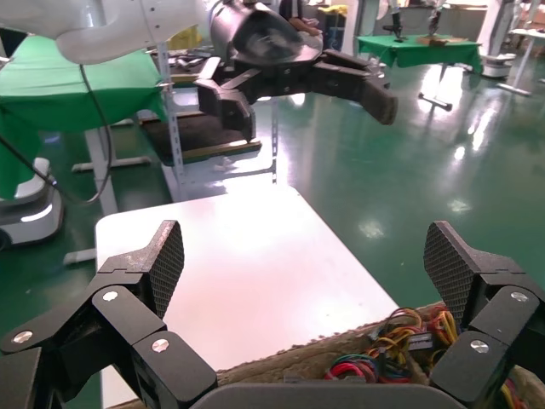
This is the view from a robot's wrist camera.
depth reading for the spot at pixel <329, 110> ... 366 cm.
the spot at pixel <260, 336> distance to camera ... 70 cm.
farthest of the spot at pixel <259, 172> and the spot at pixel <317, 370> ... The spot at pixel <259, 172>.
true distance the spot at pixel <317, 370> to the spot at pixel <259, 172> ... 144 cm.
closest to lens, the spot at pixel <243, 250> or the spot at pixel <516, 172> ... The spot at pixel <243, 250>.
the spot at pixel <491, 190> camera distance ... 246 cm.
distance between the spot at pixel <491, 190> and the spot at pixel <243, 250> ... 220 cm.
